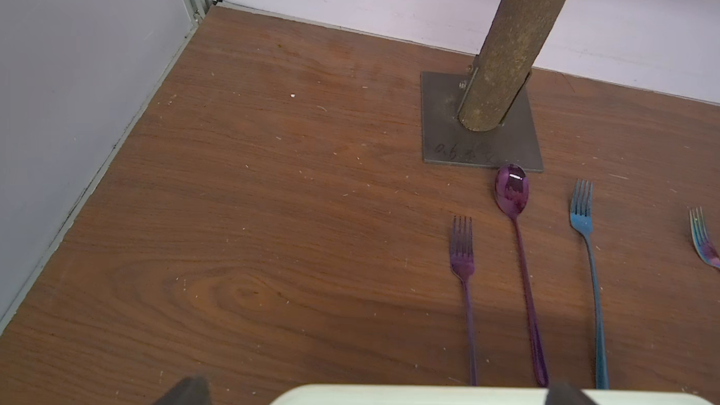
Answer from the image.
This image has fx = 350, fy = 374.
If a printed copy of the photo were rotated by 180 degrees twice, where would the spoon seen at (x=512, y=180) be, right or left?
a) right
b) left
a
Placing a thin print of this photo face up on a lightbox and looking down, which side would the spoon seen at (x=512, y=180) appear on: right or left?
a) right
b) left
a
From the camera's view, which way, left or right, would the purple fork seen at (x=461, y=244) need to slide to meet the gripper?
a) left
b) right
a
